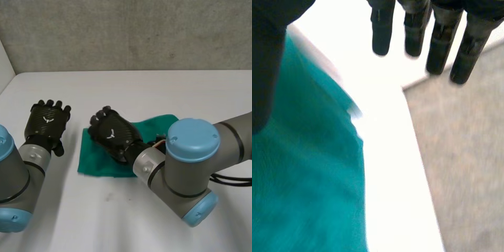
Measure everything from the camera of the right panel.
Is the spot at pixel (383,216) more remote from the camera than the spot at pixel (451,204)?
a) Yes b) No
b)
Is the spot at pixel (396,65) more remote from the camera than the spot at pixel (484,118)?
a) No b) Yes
b)
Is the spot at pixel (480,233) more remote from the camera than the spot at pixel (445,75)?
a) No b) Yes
a)
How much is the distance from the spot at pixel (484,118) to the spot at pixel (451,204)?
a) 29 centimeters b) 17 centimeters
a)
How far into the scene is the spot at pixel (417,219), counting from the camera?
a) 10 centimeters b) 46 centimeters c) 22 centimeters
b)
